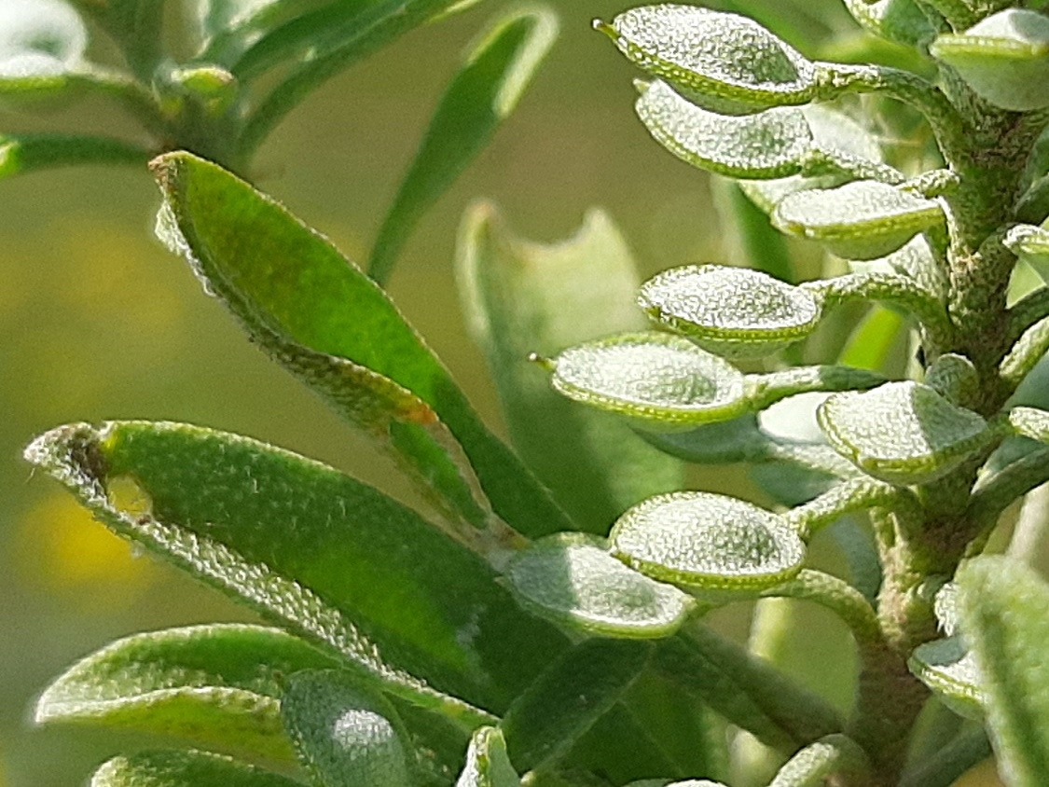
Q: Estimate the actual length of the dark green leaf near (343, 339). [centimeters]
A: 1.3 centimeters
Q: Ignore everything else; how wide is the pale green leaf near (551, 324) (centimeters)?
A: 0.5 centimeters
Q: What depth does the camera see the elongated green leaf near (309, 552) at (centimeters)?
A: 5.7 centimeters
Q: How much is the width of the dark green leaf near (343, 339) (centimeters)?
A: 0.3 centimeters
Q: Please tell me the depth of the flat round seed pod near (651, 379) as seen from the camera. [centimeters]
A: 5.5 centimeters
